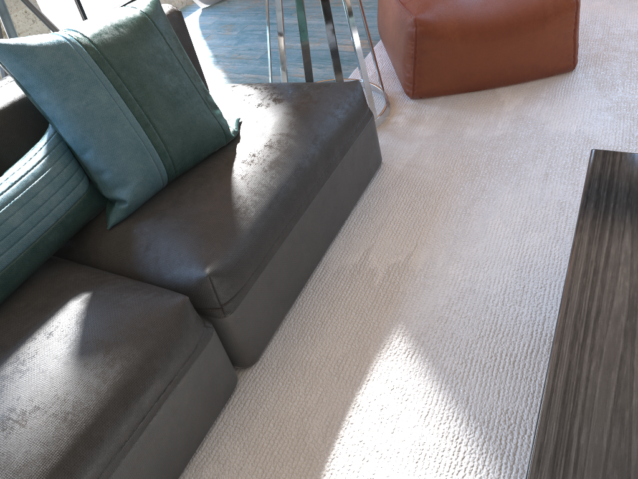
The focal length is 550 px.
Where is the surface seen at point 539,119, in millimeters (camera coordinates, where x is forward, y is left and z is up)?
(2185, -873, 474)

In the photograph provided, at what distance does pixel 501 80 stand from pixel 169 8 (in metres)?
1.42

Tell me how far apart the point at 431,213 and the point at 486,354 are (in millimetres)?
592

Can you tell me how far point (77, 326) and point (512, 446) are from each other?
98 centimetres

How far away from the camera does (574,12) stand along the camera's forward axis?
2.27 m

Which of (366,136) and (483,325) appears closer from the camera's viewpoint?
(483,325)

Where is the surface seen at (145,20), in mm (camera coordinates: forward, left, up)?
(1504, 472, 596)

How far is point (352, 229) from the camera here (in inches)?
73.4

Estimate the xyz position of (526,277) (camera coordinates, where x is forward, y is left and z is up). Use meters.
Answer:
(1.58, -0.59, -0.11)

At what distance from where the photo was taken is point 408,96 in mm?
2475

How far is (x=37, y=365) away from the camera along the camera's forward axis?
3.64 feet

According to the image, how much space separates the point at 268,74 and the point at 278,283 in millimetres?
1710

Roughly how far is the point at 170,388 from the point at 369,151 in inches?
44.6

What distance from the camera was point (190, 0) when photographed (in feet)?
13.4

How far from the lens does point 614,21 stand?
2750mm

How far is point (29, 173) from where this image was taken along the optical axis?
4.32 ft

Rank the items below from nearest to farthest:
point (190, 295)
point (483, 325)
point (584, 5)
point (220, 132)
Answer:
point (190, 295) < point (483, 325) < point (220, 132) < point (584, 5)

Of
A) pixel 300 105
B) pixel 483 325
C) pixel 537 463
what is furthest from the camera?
pixel 300 105

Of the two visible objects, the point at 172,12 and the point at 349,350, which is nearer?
the point at 349,350

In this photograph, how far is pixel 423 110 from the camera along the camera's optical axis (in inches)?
94.0

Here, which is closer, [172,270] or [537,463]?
[537,463]

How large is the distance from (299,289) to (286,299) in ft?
0.26

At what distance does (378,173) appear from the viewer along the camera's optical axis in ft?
6.84
